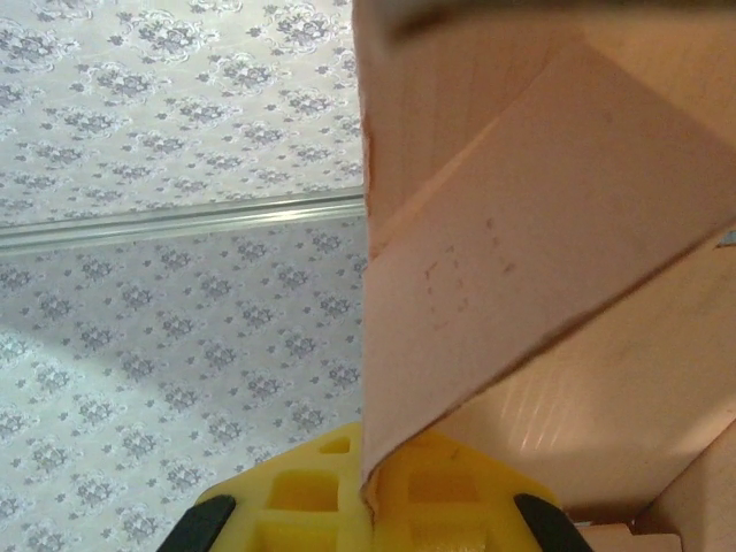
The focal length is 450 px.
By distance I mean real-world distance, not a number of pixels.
**Question:** distance from point [266, 398] to point [131, 395]? Roughly is fine. Reply in plain English.
**Answer:** Close to 210 millimetres.

**Question:** Along the viewing direction, how far away is point [6, 374]? Roughly is fine. Reply in plain English.
**Answer:** Looks like 697 millimetres.

**Question:** distance from point [243, 250] to point [167, 503]? Roughly is fine. Reply in plain English.
**Answer:** Estimated: 408 millimetres.

**Question:** Tell me which of point [243, 250] and point [167, 503] is more distant from the lens. Reply in plain English.
**Answer:** I'd go with point [243, 250].

**Question:** Depth estimate for point [131, 395], please. Roughly is fine. Reply in plain English.
**Answer:** I'd say 700 millimetres.

**Question:** What's the distance from my viewpoint to point [266, 398]? Roughly is fine. Reply in plain English.
**Answer:** Depth: 711 millimetres.

**Question:** Camera-to-point [98, 309] range? Roughly is fine. Reply in plain English.
**Answer:** I'd say 733 millimetres.

